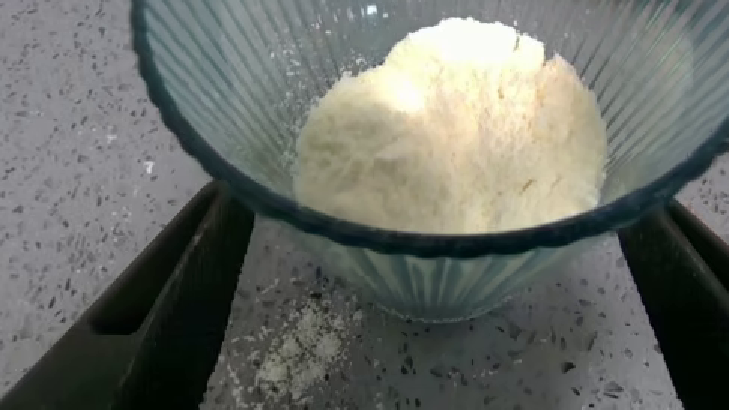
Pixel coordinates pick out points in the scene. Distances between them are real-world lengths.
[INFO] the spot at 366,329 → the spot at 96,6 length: 18.3 cm
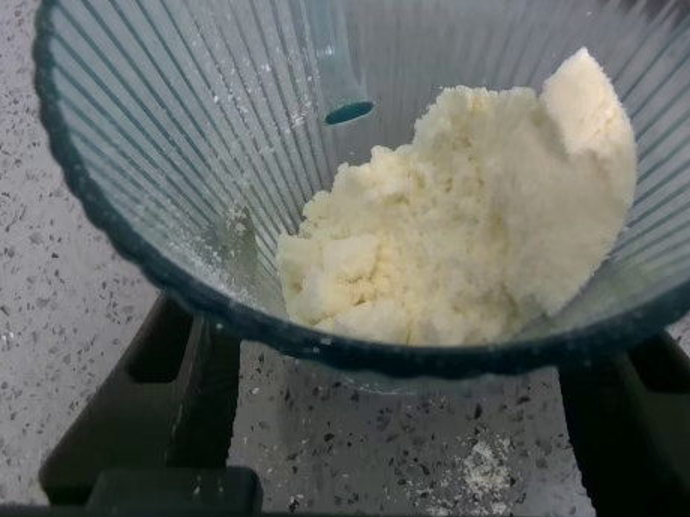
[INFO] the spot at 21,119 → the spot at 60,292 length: 8.9 cm
